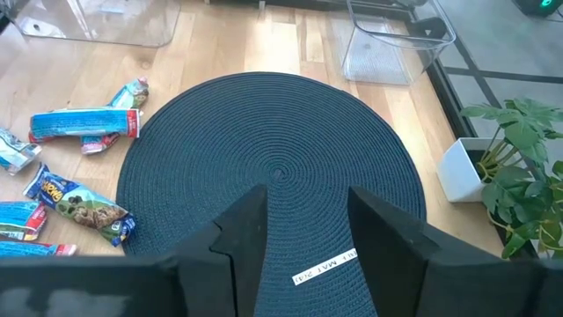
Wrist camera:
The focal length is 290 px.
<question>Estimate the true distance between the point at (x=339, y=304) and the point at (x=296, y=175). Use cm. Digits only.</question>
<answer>15.6</answer>
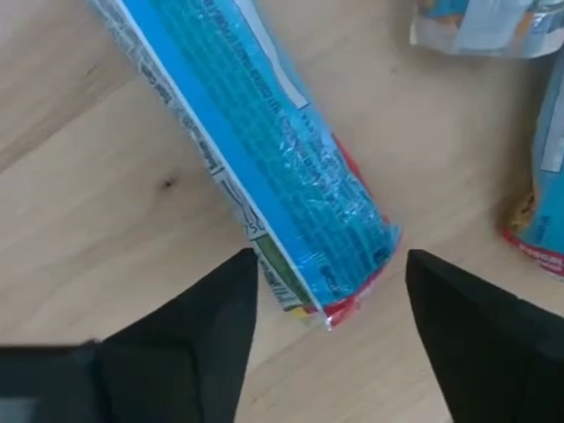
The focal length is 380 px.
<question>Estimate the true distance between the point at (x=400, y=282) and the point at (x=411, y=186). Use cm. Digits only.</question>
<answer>3.2</answer>
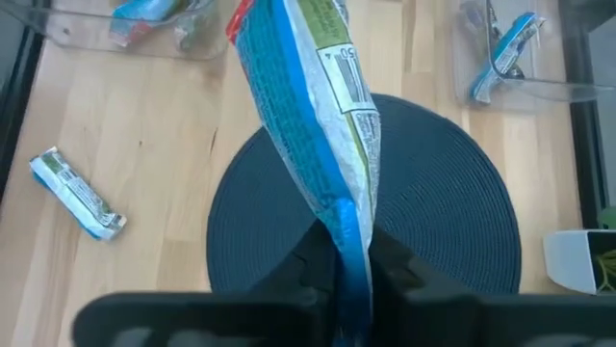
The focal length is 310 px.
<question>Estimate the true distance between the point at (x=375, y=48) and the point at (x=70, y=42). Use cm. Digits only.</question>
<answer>39.8</answer>
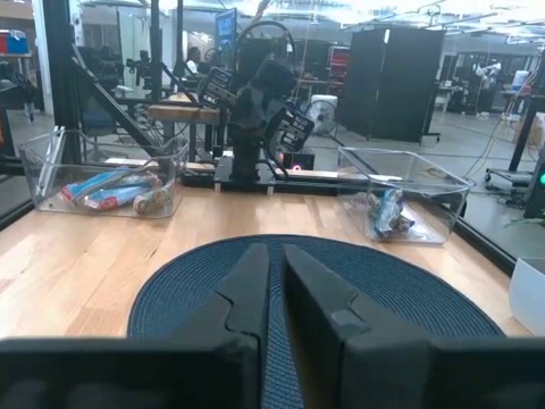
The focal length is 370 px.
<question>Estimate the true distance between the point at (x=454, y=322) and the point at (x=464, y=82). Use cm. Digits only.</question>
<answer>544.4</answer>
